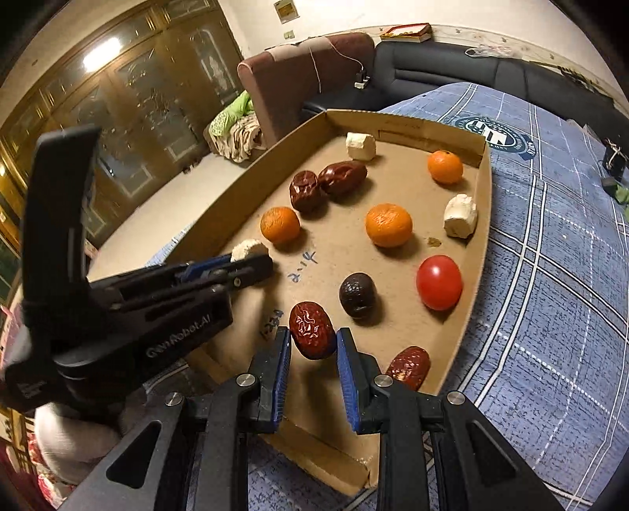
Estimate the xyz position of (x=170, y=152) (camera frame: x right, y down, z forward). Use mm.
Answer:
(-1759, -1487, 2392)

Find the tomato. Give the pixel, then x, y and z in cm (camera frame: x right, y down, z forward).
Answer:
(438,282), at (7.1, 0.6, 12.0)

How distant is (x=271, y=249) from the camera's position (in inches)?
7.61

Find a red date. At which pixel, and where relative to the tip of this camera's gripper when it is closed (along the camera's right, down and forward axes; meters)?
(311, 329), offset (0.000, -0.007, -0.010)

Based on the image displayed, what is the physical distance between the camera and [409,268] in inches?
6.14

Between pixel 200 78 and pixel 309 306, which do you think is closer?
pixel 309 306

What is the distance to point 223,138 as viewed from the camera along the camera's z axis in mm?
1905

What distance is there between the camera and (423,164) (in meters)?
0.216

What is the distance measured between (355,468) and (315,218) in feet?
0.594

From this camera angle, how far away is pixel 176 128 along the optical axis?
7.437 feet

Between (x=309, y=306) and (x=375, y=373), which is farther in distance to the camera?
(x=309, y=306)

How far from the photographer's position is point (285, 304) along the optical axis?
163 millimetres

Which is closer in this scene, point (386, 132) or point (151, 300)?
point (151, 300)

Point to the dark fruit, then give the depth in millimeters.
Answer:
[357, 295], 131 millimeters

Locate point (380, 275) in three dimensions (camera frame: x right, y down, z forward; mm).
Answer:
(47, 3, 158)

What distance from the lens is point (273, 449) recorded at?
0.356 feet

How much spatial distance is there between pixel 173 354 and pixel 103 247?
3.423 m

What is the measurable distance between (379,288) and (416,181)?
121 millimetres

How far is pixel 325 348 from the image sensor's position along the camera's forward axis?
0.118 m

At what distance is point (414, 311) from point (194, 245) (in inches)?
7.15
